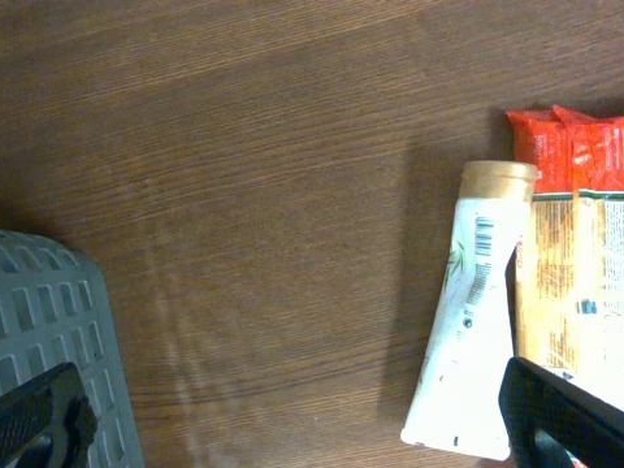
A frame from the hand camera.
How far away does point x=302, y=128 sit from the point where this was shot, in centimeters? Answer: 34.5 cm
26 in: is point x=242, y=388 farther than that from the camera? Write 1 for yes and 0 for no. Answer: 0
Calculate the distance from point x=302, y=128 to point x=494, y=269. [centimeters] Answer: 18.1 cm
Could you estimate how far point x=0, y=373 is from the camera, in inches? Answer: 8.1 in
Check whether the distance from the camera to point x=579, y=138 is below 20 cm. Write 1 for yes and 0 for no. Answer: 0
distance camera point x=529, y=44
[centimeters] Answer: 33.1 cm
